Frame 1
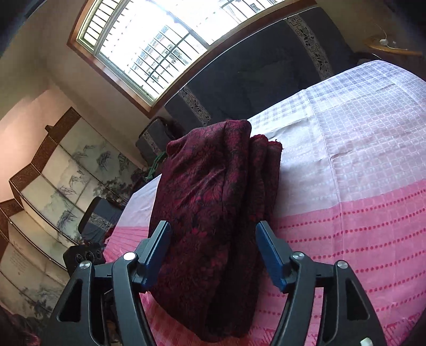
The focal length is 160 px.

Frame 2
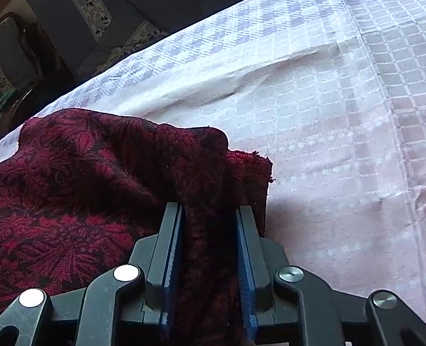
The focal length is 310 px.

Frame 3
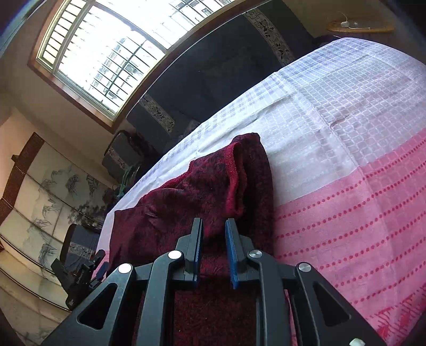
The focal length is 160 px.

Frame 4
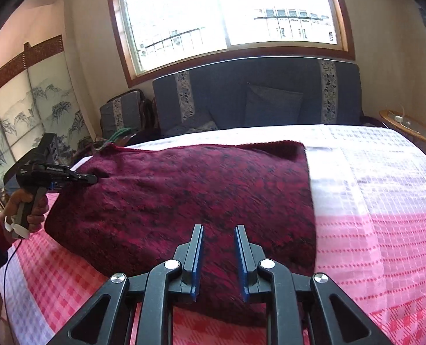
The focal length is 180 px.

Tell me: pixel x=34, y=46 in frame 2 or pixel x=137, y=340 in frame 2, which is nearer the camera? Pixel x=137, y=340 in frame 2.
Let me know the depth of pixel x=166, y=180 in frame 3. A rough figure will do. 15 inches.
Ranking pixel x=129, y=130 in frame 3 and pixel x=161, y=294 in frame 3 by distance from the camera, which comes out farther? Pixel x=129, y=130 in frame 3.
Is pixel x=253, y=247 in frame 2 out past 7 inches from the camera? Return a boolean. False
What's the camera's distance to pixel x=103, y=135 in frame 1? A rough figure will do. 71 inches.
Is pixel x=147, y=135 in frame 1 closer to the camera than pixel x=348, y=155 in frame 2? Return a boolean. False
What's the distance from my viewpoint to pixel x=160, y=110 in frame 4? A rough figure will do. 53 inches.
